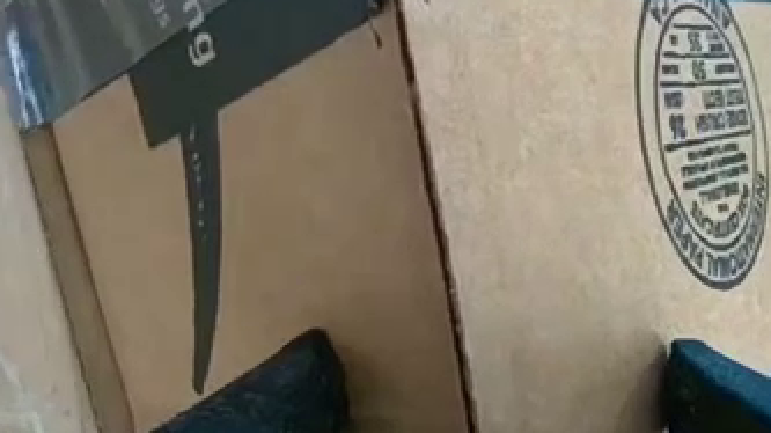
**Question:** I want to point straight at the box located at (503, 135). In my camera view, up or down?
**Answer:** Up in the wrist-cam view.

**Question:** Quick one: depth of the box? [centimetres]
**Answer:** It's 9.1 centimeters away.

